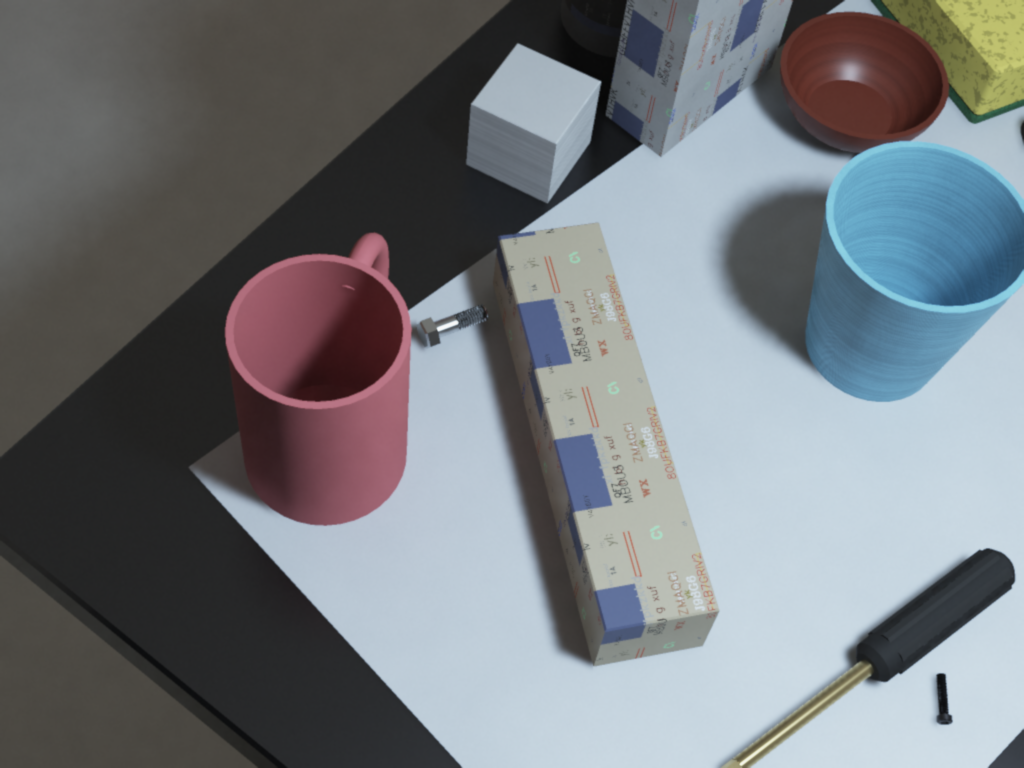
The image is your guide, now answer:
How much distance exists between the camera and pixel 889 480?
2.226ft

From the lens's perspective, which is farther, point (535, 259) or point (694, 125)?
point (694, 125)

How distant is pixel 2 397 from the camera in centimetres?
155.3

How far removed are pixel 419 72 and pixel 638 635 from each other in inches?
51.47

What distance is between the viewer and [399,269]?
0.719 metres

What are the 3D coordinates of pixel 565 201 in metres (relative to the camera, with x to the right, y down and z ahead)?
(0.026, -0.087, 0.745)

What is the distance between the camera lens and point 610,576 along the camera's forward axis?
603 mm

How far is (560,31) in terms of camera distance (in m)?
0.804

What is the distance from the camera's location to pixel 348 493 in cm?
62.7

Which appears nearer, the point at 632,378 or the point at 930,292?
the point at 632,378

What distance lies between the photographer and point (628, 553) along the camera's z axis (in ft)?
1.997

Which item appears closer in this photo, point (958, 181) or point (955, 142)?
point (958, 181)

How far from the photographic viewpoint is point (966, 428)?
27.38 inches

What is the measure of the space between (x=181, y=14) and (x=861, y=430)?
4.421ft

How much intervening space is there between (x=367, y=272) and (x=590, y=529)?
13.3 cm

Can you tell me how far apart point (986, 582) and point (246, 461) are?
0.307m

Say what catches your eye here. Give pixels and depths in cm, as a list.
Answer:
- screwdriver (902, 640): 61.9 cm
- mug (321, 357): 65.8 cm

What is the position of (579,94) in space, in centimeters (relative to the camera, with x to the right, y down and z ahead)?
(3.1, -13.4, 72.3)
